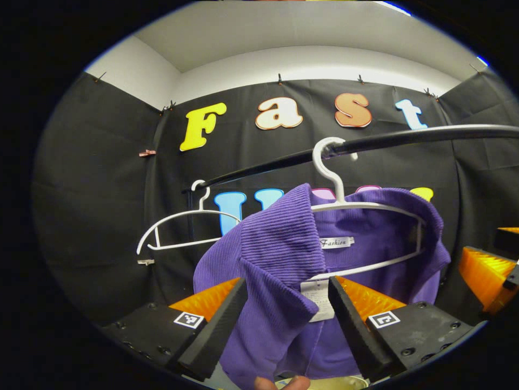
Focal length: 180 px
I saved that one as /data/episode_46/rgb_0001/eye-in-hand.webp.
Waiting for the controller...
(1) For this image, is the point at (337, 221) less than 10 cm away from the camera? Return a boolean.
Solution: false
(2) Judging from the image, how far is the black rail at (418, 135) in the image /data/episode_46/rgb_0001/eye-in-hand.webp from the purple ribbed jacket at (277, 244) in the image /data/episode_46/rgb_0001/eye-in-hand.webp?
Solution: 20.5 cm
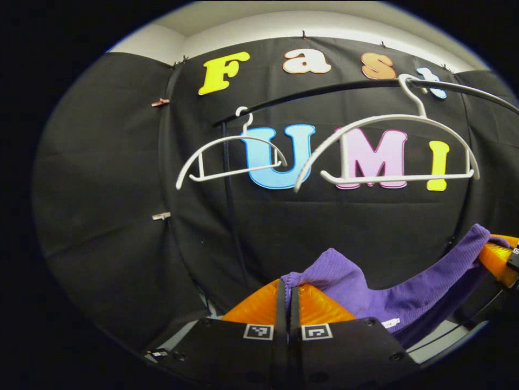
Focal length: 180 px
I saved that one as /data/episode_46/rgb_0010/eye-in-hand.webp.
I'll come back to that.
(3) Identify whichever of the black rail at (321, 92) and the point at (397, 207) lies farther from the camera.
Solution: the point at (397, 207)
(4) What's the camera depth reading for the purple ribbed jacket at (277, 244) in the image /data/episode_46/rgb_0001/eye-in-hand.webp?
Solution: 16.7 cm
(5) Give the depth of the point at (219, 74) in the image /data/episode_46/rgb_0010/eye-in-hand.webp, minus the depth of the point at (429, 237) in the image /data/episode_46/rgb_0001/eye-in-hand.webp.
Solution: 56.0 cm
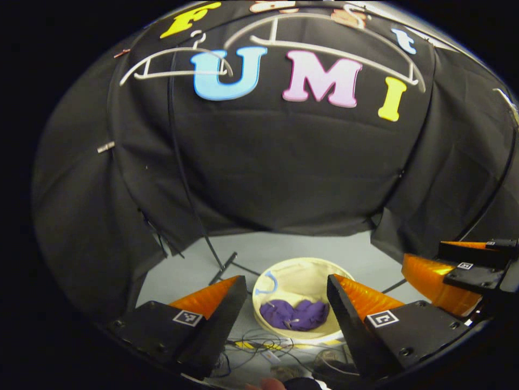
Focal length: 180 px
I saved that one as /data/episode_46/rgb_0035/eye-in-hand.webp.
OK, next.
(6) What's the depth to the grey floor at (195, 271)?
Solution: 102.0 cm
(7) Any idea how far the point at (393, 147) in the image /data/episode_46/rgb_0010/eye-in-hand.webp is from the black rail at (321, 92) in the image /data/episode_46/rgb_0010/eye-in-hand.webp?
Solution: 55.5 cm
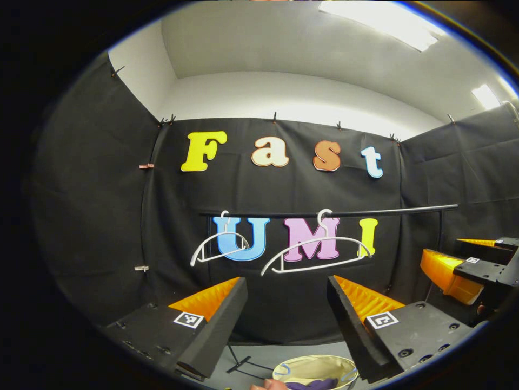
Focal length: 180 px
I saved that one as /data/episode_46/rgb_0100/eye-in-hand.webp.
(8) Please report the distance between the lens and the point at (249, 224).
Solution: 92.0 cm
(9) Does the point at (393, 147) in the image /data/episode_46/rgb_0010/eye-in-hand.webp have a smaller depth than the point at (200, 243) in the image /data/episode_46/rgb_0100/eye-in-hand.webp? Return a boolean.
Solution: true
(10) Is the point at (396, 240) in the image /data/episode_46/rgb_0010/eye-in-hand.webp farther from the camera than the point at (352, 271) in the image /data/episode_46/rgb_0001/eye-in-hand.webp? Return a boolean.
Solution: true
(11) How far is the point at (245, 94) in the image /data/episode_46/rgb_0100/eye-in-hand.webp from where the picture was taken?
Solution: 128.5 cm
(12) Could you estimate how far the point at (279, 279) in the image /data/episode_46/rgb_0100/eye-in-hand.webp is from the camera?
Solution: 83.9 cm
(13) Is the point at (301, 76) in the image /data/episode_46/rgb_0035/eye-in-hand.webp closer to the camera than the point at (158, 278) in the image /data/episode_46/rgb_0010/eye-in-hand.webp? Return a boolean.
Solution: true
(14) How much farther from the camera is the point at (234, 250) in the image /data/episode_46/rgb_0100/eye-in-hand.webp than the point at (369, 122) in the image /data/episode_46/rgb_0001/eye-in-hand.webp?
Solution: 22.5 cm
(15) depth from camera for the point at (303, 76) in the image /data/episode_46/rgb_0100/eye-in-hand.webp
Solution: 144.3 cm
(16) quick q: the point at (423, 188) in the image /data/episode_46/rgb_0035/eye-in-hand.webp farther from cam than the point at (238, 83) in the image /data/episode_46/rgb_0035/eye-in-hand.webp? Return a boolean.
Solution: true
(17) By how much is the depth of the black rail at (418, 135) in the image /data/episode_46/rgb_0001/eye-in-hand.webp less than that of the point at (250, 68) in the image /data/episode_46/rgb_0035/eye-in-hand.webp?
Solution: 39.2 cm
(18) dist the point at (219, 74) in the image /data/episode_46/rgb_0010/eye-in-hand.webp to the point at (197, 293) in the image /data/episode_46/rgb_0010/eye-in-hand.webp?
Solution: 156.9 cm
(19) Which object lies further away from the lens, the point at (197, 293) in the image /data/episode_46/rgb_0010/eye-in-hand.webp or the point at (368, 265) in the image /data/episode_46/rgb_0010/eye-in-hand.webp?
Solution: the point at (197, 293) in the image /data/episode_46/rgb_0010/eye-in-hand.webp
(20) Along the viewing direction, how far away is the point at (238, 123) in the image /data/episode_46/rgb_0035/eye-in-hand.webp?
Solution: 64.9 cm
